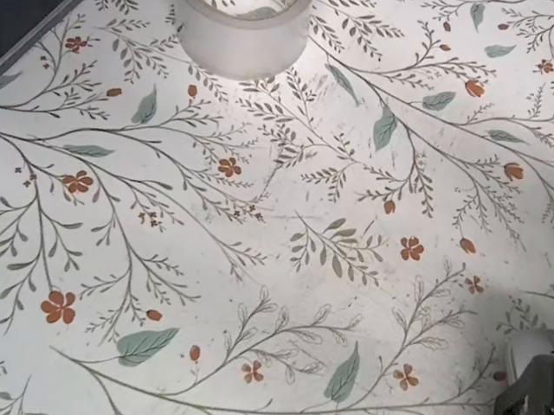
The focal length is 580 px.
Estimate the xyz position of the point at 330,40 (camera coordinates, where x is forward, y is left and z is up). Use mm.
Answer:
(452, -44, 120)

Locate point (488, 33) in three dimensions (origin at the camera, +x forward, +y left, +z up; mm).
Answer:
(472, -179, 136)

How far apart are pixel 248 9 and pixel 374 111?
0.13m

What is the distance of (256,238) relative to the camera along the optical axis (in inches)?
14.27

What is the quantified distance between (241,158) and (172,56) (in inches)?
3.66

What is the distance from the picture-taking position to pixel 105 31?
1.419ft

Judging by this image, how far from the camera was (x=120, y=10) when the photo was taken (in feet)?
1.46

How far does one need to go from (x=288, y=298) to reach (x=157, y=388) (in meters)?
0.09

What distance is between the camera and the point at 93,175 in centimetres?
37.6

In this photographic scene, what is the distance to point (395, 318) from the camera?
1.125 ft

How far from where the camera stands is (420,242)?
1.212ft

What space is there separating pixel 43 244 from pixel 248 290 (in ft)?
0.39

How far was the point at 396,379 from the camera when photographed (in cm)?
32.5

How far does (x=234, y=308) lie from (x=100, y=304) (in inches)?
2.84

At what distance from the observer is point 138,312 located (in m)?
0.34

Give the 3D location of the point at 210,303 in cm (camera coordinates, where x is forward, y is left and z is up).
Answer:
(33.9, 3.5, -5.2)

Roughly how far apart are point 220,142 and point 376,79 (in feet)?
0.42

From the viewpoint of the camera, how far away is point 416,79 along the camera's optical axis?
1.445 feet
